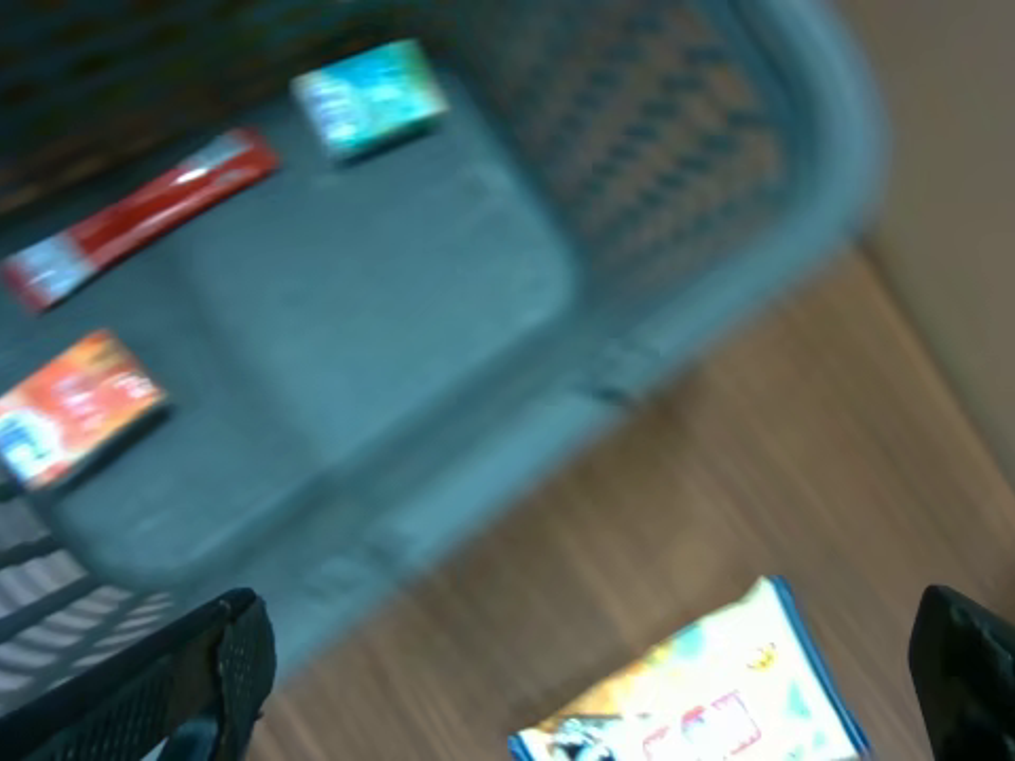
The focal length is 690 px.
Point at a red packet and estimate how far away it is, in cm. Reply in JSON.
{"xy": [87, 398], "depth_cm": 37.2}
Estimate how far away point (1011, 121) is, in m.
0.473
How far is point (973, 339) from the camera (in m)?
0.600
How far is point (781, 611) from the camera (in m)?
0.514
